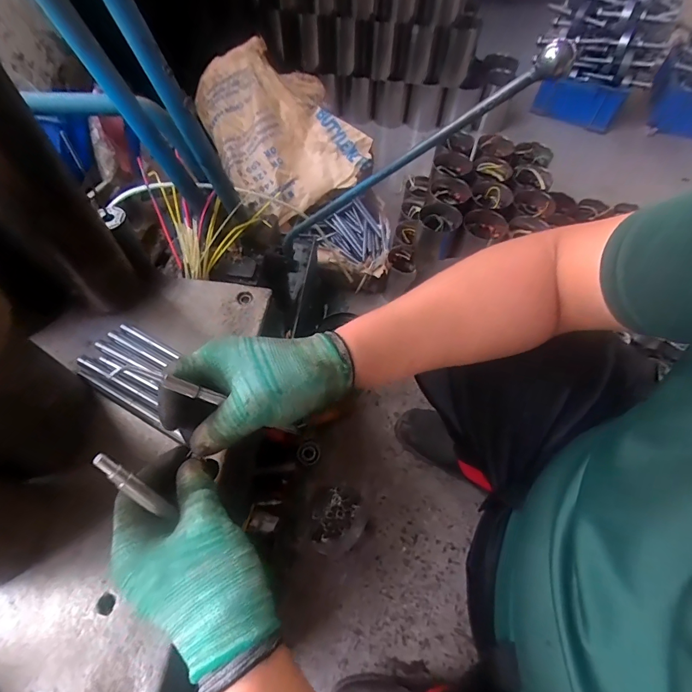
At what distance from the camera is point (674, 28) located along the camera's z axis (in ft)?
4.014

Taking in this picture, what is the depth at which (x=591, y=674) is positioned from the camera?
0.254 m

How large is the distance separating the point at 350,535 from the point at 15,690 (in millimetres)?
477

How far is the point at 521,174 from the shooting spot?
935 millimetres

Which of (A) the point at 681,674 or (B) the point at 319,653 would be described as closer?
(A) the point at 681,674

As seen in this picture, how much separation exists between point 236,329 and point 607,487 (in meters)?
0.386

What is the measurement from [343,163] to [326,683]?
3.505ft

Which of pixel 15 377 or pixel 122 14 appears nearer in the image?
pixel 15 377

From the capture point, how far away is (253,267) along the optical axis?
2.067ft

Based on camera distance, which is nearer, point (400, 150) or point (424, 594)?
point (424, 594)

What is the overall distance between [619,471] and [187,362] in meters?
0.315

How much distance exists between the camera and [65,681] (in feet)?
0.989

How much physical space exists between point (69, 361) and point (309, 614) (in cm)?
56.2

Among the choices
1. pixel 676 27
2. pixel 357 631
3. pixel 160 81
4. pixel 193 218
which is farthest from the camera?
pixel 676 27

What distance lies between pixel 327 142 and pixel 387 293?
414 millimetres

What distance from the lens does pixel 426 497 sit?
0.801 meters

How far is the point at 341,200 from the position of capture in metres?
0.538

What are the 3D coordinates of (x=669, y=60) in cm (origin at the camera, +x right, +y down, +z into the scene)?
(100.4, -88.4, 121.9)

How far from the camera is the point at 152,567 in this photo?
240 millimetres

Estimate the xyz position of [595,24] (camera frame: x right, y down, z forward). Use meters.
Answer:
(0.811, -1.044, 1.278)

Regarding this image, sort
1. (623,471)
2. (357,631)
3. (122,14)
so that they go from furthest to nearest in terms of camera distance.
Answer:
(357,631) > (122,14) > (623,471)

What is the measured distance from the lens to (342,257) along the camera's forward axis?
3.487 ft

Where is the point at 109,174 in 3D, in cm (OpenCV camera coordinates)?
(-36.2, -26.2, 60.1)
